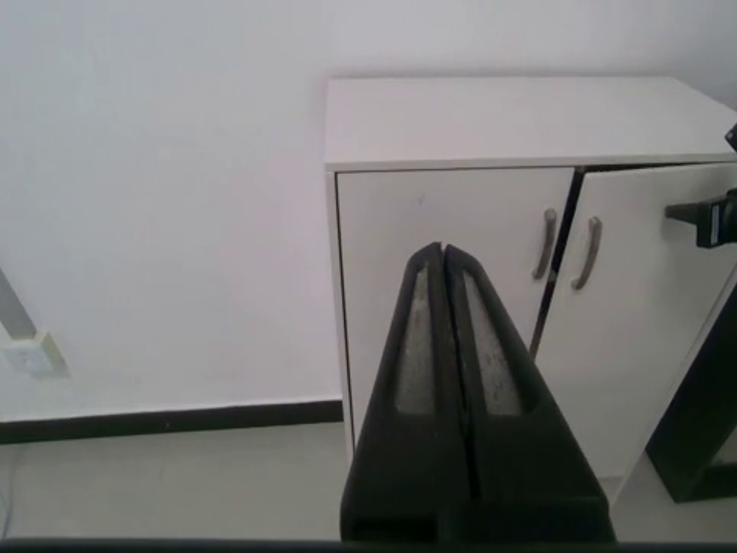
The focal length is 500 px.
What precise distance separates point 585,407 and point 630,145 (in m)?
0.406

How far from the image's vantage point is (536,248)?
20.95 inches

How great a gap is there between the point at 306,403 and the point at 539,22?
0.813 m

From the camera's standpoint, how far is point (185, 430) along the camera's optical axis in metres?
1.090

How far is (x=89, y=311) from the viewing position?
0.898m

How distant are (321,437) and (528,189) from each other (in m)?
0.773

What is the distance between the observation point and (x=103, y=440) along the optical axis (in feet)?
3.586

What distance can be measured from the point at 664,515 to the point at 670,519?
13 mm

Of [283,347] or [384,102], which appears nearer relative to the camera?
[384,102]

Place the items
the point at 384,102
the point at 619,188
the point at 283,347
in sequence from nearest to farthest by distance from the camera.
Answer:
the point at 619,188 < the point at 384,102 < the point at 283,347

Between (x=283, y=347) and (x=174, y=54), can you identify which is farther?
(x=283, y=347)

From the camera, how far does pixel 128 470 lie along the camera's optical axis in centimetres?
104.1

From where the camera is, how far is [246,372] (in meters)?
1.012

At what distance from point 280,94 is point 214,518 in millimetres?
774

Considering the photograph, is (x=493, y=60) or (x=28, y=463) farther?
(x=28, y=463)

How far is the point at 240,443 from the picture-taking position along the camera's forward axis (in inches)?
42.23

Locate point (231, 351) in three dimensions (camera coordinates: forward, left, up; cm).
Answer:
(97.4, 25.7, -14.1)

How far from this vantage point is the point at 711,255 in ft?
1.817

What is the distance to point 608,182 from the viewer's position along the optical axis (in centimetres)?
48.9

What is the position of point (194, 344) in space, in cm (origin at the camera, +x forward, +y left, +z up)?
(95.7, 32.0, -12.7)

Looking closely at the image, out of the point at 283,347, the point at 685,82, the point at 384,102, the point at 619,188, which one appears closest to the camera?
the point at 619,188

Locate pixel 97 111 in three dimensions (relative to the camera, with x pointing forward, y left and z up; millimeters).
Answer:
(695, 357, 219)

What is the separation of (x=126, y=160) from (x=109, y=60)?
135mm
